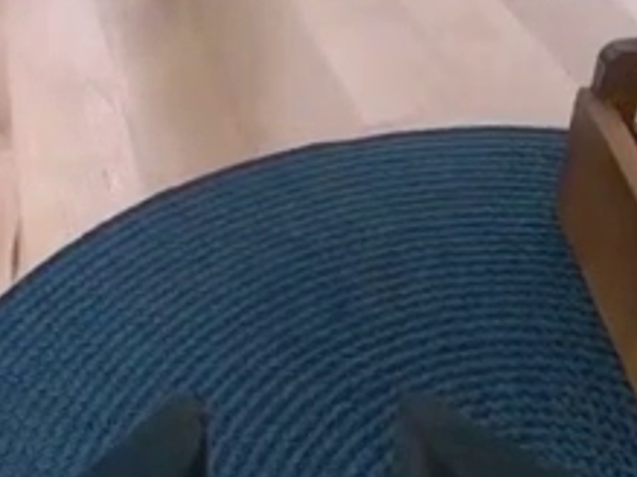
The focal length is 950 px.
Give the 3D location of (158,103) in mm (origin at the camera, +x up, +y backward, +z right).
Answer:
(58, -404, -69)

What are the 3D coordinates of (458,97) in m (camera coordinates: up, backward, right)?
(0.058, -0.405, 0.057)

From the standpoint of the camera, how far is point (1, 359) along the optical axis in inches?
11.37

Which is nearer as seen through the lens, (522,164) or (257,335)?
(257,335)

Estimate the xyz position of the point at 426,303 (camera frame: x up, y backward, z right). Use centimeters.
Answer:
(-2.1, -31.0, 3.4)

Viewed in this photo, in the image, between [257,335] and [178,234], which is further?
[178,234]

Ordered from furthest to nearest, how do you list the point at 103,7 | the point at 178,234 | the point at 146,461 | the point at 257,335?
the point at 103,7
the point at 178,234
the point at 257,335
the point at 146,461

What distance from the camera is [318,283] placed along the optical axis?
12.48 inches

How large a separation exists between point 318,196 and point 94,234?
83mm

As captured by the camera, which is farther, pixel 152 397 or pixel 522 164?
pixel 522 164

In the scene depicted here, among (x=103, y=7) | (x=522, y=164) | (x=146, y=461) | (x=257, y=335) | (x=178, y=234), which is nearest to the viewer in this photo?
(x=146, y=461)

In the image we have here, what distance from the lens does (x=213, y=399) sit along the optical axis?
278 mm

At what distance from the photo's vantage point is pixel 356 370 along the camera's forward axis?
0.288 meters

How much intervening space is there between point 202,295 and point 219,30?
0.183 meters

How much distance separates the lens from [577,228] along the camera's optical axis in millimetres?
319

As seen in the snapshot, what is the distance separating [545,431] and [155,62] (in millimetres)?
251

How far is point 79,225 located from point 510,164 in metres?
0.162

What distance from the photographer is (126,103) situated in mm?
404

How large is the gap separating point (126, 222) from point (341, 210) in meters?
0.078

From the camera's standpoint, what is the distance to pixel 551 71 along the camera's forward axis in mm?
420

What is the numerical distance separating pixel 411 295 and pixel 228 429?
79mm

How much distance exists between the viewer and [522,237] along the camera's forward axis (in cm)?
33.5

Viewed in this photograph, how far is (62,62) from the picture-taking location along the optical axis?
433mm
